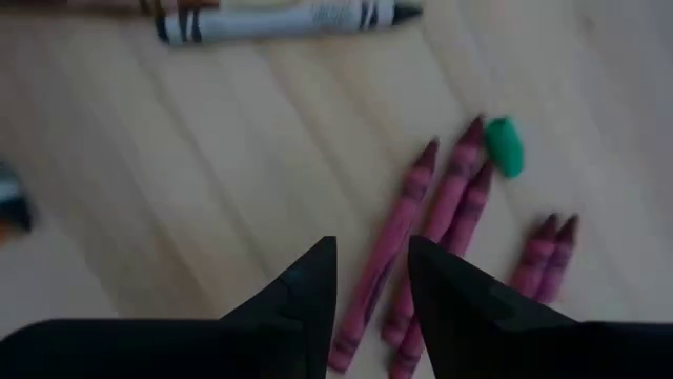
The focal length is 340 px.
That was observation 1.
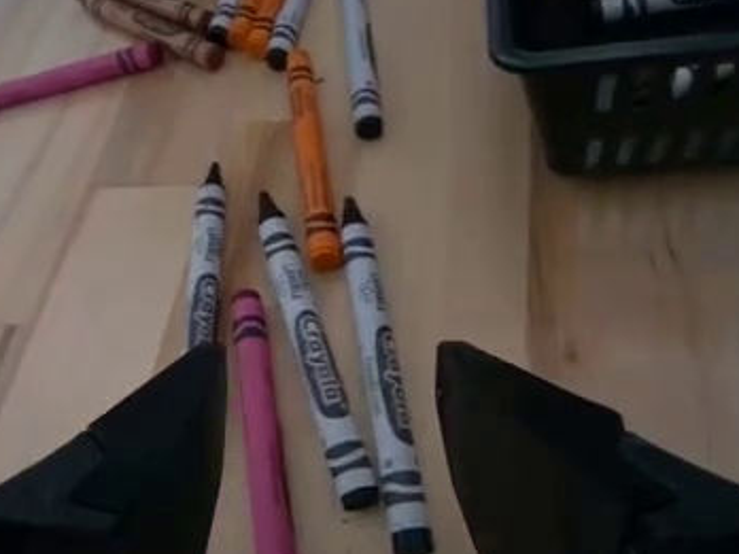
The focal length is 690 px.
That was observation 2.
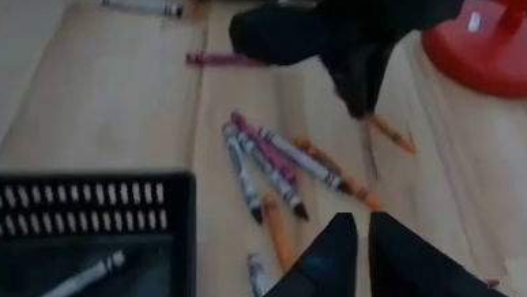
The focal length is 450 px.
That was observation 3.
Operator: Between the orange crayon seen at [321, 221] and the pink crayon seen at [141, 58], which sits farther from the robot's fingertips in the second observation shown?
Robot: The pink crayon.
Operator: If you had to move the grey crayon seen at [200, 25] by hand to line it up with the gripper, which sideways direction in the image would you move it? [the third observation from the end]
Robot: Right.
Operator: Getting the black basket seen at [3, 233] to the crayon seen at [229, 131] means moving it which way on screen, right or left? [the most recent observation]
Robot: Right.
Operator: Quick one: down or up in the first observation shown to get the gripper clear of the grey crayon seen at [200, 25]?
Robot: Down.
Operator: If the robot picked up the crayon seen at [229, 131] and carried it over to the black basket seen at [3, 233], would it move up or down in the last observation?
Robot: Down.
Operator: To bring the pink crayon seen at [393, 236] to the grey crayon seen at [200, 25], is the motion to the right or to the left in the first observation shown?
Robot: Left.
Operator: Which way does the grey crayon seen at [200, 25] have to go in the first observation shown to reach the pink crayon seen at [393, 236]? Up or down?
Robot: Down.
